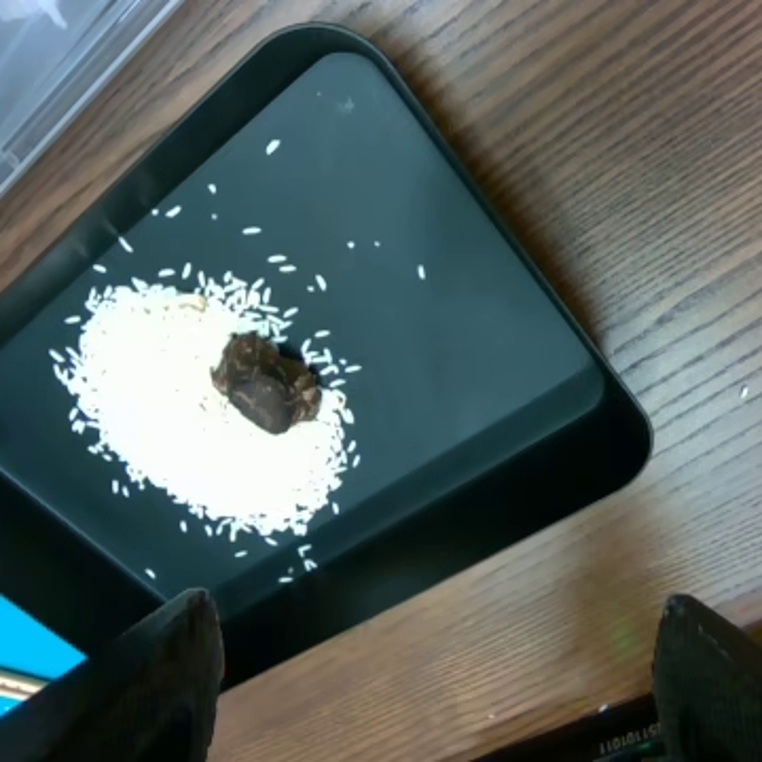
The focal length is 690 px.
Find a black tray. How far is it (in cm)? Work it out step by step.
Pixel: (504, 432)
Edges: (75, 225), (424, 588)
Span in the image = sqrt((424 - 75)^2 + (588 - 225)^2) = 504 px
Physical span ≈ 19.9 cm
Depth = focal length * physical span / span in the image = 690 * 19.9 / 504 = 27.2 cm
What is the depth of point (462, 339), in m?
0.27
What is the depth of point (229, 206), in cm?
24.7
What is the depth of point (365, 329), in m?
0.27
